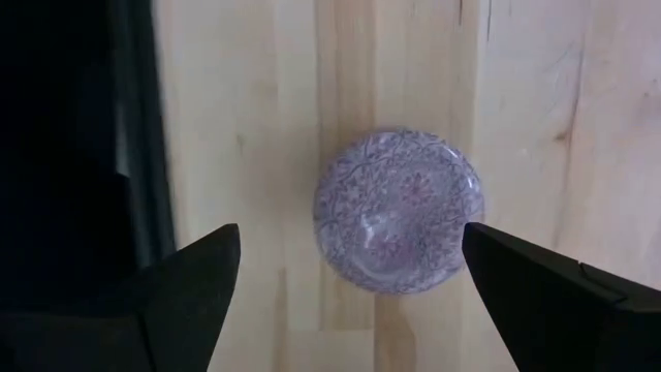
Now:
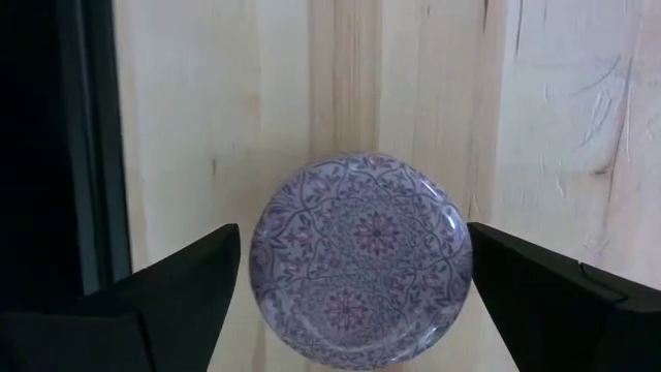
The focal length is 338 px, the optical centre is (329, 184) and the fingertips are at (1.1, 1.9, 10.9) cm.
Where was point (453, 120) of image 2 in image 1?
[438, 98]
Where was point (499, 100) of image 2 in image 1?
[475, 81]
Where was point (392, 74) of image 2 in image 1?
[385, 64]
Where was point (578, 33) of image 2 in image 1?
[539, 24]
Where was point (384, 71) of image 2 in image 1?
[378, 60]
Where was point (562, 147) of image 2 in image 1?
[528, 118]
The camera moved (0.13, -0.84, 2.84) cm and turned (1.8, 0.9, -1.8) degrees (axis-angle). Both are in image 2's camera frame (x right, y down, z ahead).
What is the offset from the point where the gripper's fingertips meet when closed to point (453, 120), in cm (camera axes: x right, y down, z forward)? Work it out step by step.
Match in image 1: (438, 98)
Lens distortion: small
Corrected for the turn = (438, 98) rotated by (-1.8, -0.9, 1.8) degrees = (434, 113)
Shift in x = 434 − 453 = -19 px
Pixels from centre = 434 − 329 = 105 px
Depth = (focal length × move right − pixels from centre × move ahead) ÷ shift = (338 × 0.13 − 105 × 2.84) ÷ (-19) = (43.94 − 298.2) ÷ (-19) = -254.26 ÷ (-19) = 13.4 cm
Right of the camera = (x − centre x) × depth ÷ focal length = (453 − 329) × 13.4 ÷ 338 = 4.9 cm
Down from the camera = (y − centre y) × depth ÷ focal length = (120 − 184) × 13.4 ÷ 338 = -2.5 cm
From the fingertips = (right, down, depth) − fingertips = (4.9, -2.5, 13.4) − (1.1, 1.9, 10.9) = (3.8, -4.4, 2.5) cm
If I closed now, would that point be between the fingertips? no
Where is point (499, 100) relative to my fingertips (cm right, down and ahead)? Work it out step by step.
Match in image 1: (475, 81)
Lens distortion: small
Corrected for the turn = (475, 81) rotated by (-1.8, -0.9, 1.8) degrees = (470, 98)
Shift in x = 470 − 499 = -29 px
Pixels from centre = 470 − 329 = 141 px
Depth = (focal length × move right − pixels from centre × move ahead) ÷ shift = (338 × 0.13 − 141 × 2.84) ÷ (-29) = (43.94 − 400.44) ÷ (-29) = -356.5 ÷ (-29) = 12.3 cm
Right of the camera = (x − centre x) × depth ÷ focal length = (499 − 329) × 12.3 ÷ 338 = 6.2 cm
Down from the camera = (y − centre y) × depth ÷ focal length = (100 − 184) × 12.3 ÷ 338 = -3.1 cm
From the fingertips = (right, down, depth) − fingertips = (6.2, -3.1, 12.3) − (1.1, 1.9, 10.9) = (5.1, -5.0, 1.4) cm
If I closed now, would that point be between the fingertips? no
